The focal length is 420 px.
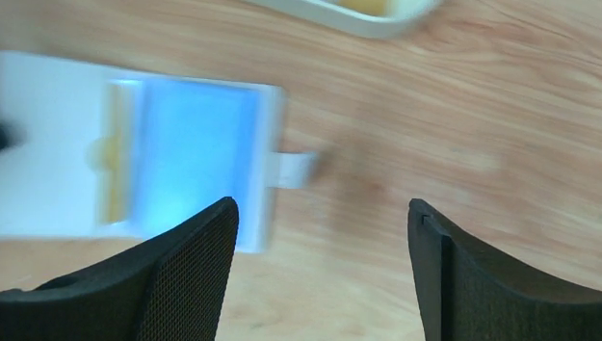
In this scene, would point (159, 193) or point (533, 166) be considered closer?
point (533, 166)

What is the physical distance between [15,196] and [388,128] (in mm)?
242

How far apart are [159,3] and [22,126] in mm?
118

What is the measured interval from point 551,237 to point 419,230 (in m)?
0.168

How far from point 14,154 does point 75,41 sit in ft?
0.270

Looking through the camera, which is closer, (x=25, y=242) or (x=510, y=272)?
(x=510, y=272)

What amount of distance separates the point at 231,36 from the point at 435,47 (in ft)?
0.425

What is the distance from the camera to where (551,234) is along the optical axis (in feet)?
0.794

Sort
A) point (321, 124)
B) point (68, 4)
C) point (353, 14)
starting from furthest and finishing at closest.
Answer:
point (68, 4), point (321, 124), point (353, 14)

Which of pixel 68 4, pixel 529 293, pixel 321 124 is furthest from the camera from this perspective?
pixel 68 4

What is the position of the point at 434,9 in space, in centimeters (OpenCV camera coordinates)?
(8.4, -10.1, 24.8)

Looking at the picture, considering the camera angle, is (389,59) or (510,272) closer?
(510,272)

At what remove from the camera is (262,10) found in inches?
10.39

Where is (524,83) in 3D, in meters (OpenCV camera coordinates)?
(0.138, -0.054, 0.242)

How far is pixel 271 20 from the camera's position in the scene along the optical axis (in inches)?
10.36

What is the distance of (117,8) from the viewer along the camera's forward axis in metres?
0.277

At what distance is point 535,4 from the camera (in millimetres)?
240

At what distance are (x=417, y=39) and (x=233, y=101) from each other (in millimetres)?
121

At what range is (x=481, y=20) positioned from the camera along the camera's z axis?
24.4cm

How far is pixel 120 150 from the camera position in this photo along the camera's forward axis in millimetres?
275

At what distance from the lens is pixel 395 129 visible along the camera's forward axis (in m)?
0.254

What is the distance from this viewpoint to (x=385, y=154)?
0.837 ft

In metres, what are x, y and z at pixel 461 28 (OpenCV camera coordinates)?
(0.100, -0.089, 0.246)
